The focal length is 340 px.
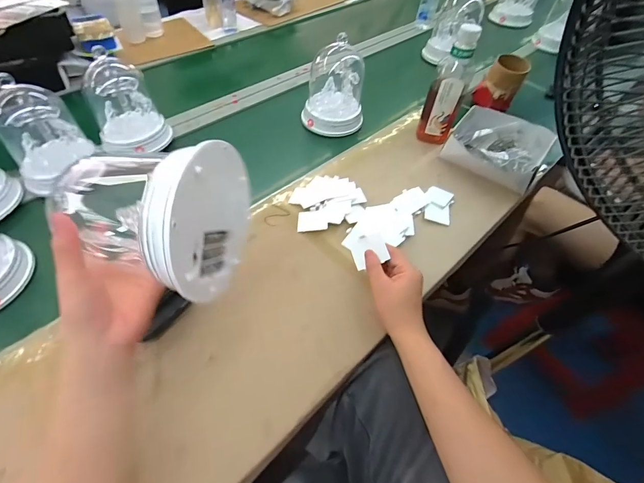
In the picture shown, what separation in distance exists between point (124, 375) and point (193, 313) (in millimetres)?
194

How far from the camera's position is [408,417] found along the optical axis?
453 mm

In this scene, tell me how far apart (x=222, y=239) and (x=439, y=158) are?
0.60 metres

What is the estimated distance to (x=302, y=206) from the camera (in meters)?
0.65

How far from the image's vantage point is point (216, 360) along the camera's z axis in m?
0.47

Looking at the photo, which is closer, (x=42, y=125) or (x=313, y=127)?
(x=42, y=125)

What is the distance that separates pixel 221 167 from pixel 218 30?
1134 mm

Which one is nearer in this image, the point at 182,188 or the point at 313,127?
the point at 182,188

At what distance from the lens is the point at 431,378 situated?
432 millimetres

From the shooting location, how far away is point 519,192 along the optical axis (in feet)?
2.35

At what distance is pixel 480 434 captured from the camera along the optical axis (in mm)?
377

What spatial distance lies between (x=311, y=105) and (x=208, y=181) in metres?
0.60

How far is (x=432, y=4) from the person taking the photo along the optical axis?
123.1cm

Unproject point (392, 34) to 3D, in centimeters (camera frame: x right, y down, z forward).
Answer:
(29.9, -88.9, 141.8)

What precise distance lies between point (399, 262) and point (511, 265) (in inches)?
36.23

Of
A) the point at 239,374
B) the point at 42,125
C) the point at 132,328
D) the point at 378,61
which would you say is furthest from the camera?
the point at 378,61

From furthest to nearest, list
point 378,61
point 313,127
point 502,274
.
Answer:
point 378,61
point 502,274
point 313,127

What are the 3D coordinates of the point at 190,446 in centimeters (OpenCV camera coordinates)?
(-15.9, 24.5, 40.6)

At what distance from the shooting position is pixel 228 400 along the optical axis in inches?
17.37

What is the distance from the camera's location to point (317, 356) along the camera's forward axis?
49.3 cm

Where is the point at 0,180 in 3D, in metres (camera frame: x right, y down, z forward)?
(-0.606, -0.115, 0.580)

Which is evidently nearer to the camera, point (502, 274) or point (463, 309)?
point (463, 309)

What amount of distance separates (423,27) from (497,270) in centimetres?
97.3
